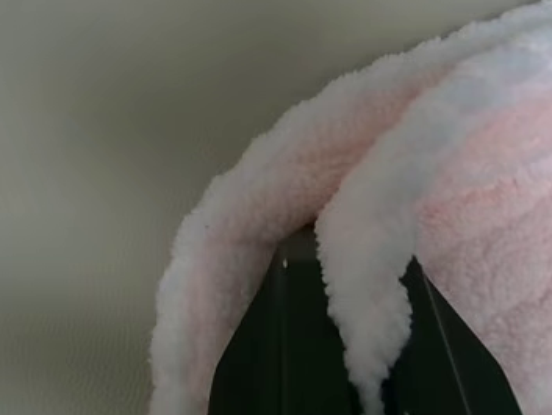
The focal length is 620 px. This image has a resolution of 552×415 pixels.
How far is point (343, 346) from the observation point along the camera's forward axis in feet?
0.21

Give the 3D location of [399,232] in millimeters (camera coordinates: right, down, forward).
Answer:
(15, 3, 74)

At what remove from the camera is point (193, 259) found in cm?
8.7

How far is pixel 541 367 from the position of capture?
3.36 inches

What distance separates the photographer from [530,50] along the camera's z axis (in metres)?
0.09

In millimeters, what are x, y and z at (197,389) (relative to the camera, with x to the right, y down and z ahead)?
(-10, 24, 82)

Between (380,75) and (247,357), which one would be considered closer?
(247,357)

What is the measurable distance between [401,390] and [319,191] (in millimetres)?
32

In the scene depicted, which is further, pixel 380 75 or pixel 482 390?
pixel 380 75

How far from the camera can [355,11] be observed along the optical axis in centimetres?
10.7

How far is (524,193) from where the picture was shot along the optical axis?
0.09m

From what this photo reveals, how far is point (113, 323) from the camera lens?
96 mm

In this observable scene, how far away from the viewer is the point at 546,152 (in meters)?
0.09

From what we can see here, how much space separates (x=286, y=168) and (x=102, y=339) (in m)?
0.04

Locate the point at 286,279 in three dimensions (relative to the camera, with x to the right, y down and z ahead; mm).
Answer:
(1, 8, 70)

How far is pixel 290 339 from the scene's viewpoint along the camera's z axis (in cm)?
6.4

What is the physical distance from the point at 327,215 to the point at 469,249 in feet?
0.07

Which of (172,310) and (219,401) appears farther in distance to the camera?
(172,310)

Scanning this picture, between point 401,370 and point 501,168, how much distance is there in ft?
0.12

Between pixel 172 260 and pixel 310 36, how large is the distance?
0.04 meters
